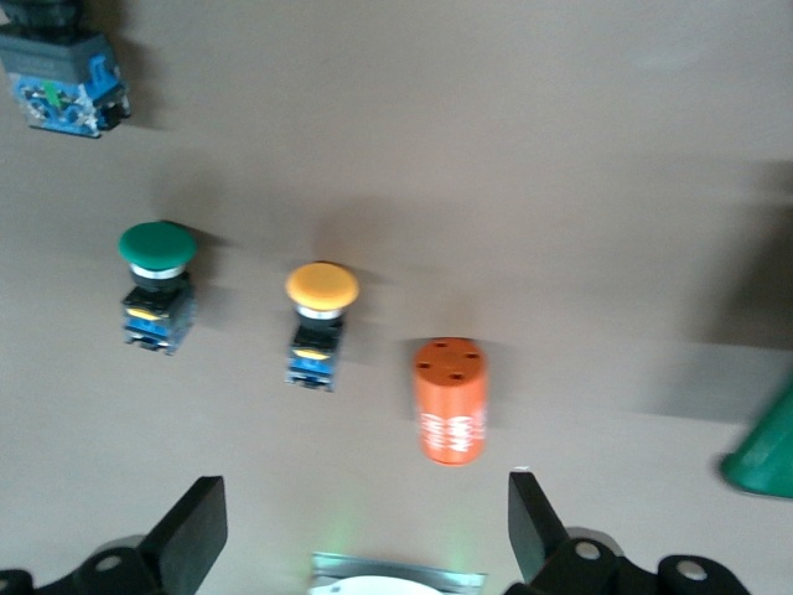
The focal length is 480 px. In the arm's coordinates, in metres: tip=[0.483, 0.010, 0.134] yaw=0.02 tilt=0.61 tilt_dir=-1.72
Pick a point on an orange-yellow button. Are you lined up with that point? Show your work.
Orange-yellow button: pixel (320, 289)
Going straight down, the gripper lands at: (410, 249)
Error right in the picture ≈ -0.049 m
Error up in the picture ≈ -0.013 m
Picture right, in the arm's axes = (cos(yaw), sin(yaw)) = (cos(0.02), sin(0.02)) = (1.000, 0.020)
Picture up, in the arm's axes = (-sin(yaw), cos(yaw)) = (-0.020, 1.000)
Move = error right × picture right + error up × picture up = -0.049 × (1.000, 0.020) + (-0.013) × (-0.020, 1.000) = (-0.049, -0.014) m
New position = tip + move = (0.483, 0.010) + (-0.049, -0.014) = (0.434, -0.004) m
Distance to move = √((-0.049)² + (-0.014)²) = 0.051 m
Lined up (within 0.02 m)? 0.051 ≥ 0.02, so no
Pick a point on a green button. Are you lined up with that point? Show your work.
Green button: pixel (156, 248)
Going straight down, the gripper lands at: (410, 249)
Error right in the picture ≈ -0.140 m
Error up in the picture ≈ 0.010 m
Picture right, in the arm's axes = (cos(yaw), sin(yaw)) = (cos(0.02), sin(0.02)) = (1.000, 0.020)
Picture up, in the arm's axes = (-sin(yaw), cos(yaw)) = (-0.020, 1.000)
Move = error right × picture right + error up × picture up = -0.140 × (1.000, 0.020) + 0.010 × (-0.020, 1.000) = (-0.140, 0.007) m
New position = tip + move = (0.483, 0.010) + (-0.140, 0.007) = (0.343, 0.017) m
Distance to move = √((-0.140)² + 0.007²) = 0.140 m
Lined up (within 0.02 m)? 0.140 ≥ 0.02, so no
